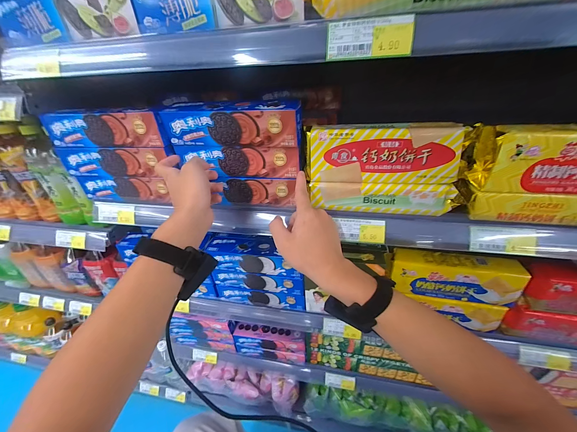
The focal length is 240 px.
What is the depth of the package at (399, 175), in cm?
37.0
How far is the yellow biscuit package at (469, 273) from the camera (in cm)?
46.8
